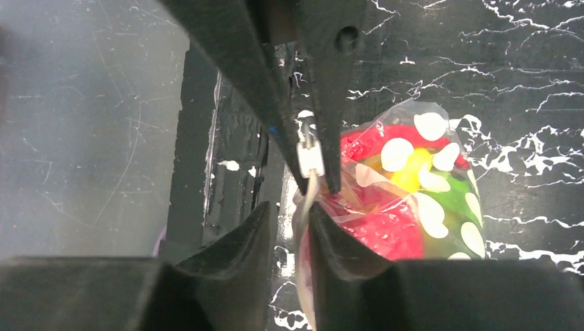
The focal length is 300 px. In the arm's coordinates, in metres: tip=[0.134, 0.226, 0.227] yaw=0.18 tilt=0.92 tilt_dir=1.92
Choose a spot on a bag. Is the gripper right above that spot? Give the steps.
Bag: at (412, 160)
Where the gripper would land: (327, 190)
Offset right in the picture ≈ 0.075 m
Offset up in the picture ≈ 0.027 m
Picture right, in the arm's axes = (cos(yaw), sin(yaw)) = (cos(0.18), sin(0.18)) = (0.984, 0.179)
Picture up, in the arm's axes = (-sin(yaw), cos(yaw)) = (-0.179, 0.984)
Move = offset right · picture right + offset up · picture up = 0.075 · (0.984, 0.179) + 0.027 · (-0.179, 0.984) = (0.069, 0.040) m
Target = tip + move = (0.134, 0.226) + (0.069, 0.040) = (0.203, 0.266) m
Distance to move = √(0.069² + 0.040²) = 0.080 m
Lined up (within 0.02 m)? 0.080 ≥ 0.02, so no
